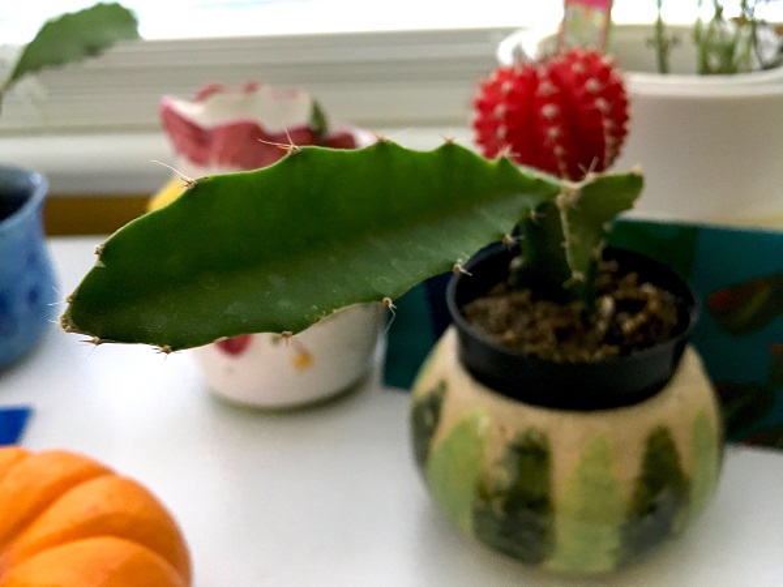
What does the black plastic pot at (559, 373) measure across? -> 0.058 m
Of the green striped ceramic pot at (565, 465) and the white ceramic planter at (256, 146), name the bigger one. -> the white ceramic planter
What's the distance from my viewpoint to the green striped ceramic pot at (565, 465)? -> 0.334 m
